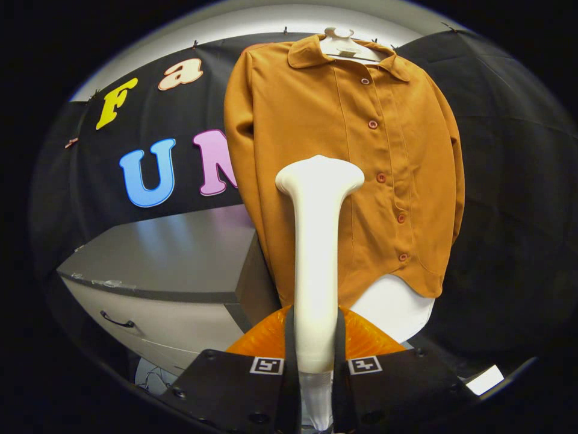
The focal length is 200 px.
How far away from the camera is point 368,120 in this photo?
0.26 meters

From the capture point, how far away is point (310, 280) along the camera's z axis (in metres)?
0.12

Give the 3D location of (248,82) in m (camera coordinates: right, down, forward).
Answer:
(-0.077, -0.253, 0.248)

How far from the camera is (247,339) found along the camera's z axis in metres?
0.09

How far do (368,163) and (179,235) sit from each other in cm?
32.2

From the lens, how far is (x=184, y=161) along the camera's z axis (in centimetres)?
71.7

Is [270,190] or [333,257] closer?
[333,257]

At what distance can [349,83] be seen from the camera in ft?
0.79

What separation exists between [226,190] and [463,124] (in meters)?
1.05

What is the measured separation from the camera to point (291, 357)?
0.07 meters

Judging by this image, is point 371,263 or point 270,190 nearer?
point 270,190

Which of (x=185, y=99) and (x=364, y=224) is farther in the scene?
(x=185, y=99)

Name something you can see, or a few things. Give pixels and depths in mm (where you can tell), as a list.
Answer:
- drawer handle (117, 320)
- shirt (364, 197): 285 mm
- hanger (347, 47)
- white form (400, 307): 329 mm
- steamer (317, 253): 134 mm
- grey cabinet (168, 259): 200 mm

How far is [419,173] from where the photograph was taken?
28.4 cm

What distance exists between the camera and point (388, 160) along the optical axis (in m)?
0.28

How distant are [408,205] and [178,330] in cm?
39.8

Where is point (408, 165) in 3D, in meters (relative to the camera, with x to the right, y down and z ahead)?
(0.198, -0.104, 0.279)

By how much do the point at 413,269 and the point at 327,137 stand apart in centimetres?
30.6
